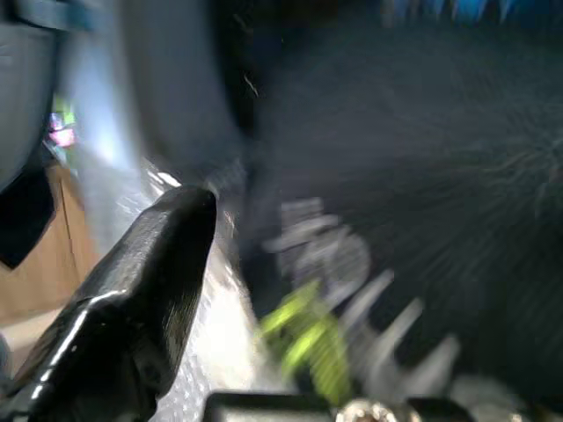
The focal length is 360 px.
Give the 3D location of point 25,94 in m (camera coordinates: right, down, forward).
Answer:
(-0.178, -0.079, 0.247)

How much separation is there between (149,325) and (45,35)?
9.93 inches

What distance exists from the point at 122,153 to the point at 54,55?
0.265ft

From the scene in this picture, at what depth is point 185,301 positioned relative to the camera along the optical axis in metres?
0.074

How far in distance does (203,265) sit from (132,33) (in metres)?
0.215

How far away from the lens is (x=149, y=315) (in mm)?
59

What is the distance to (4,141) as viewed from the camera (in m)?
0.261

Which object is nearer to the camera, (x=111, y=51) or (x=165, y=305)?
(x=165, y=305)

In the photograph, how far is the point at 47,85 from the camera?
254 mm

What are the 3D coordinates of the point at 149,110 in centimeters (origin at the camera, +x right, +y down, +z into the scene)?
(-9.5, -7.0, 25.5)

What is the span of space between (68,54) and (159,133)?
77mm

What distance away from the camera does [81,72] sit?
0.788 feet

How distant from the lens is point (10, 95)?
239 mm

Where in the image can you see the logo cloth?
[352,290]

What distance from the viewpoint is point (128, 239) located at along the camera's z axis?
0.068 metres

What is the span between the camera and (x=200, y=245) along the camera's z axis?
0.280 feet
